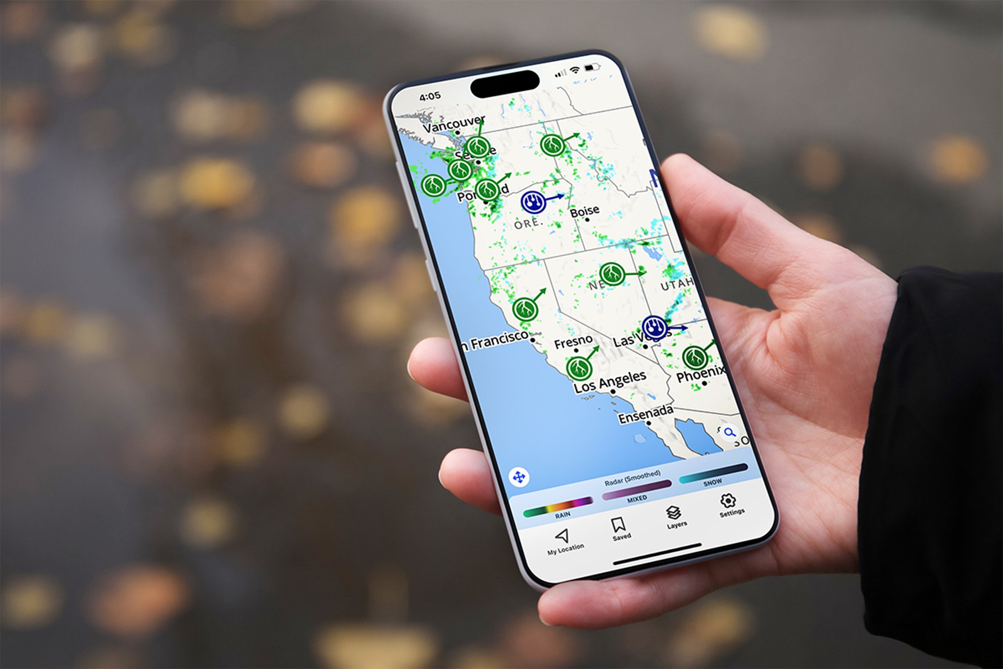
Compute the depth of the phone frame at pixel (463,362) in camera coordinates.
I'd estimate 31.9 cm.
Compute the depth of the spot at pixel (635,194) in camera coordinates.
I'd estimate 33.8 cm.
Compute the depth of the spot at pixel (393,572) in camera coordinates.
I'd estimate 40.6 cm.
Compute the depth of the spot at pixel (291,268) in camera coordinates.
I'd estimate 44.8 cm.
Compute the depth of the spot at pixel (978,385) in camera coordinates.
I'd estimate 28.8 cm.
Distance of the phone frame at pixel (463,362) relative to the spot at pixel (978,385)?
I'd say 14.5 cm.
